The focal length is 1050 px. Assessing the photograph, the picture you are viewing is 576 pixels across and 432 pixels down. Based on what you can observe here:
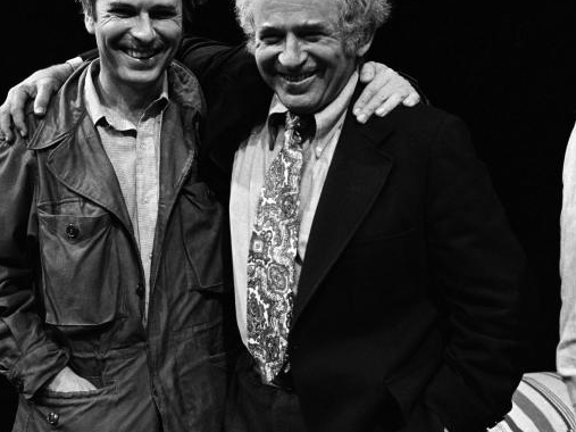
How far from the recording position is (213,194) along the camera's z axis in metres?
2.13

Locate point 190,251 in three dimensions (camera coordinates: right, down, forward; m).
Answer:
(-0.19, 0.07, 2.07)

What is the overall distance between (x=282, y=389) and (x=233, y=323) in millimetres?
230

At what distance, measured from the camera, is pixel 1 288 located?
2070 millimetres

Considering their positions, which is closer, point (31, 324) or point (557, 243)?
point (31, 324)

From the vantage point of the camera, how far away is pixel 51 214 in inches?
81.1

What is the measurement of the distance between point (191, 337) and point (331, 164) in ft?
1.47

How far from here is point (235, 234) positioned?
204 centimetres

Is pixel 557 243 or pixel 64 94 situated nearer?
pixel 64 94

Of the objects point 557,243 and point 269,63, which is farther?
point 557,243

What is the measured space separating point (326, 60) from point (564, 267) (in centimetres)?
62

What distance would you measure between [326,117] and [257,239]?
10.4 inches

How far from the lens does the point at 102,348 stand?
2.05 m

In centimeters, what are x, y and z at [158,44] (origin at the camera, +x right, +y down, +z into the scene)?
(-26, -34, 207)

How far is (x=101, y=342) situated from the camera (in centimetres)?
205

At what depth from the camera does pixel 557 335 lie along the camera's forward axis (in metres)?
3.72

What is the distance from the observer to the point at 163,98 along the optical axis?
213 centimetres

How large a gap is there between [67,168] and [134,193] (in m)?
0.14

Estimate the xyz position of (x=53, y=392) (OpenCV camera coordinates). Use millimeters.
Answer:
(-460, 348, 2035)

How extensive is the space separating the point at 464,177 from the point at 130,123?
0.69 meters

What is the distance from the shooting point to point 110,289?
6.69 ft
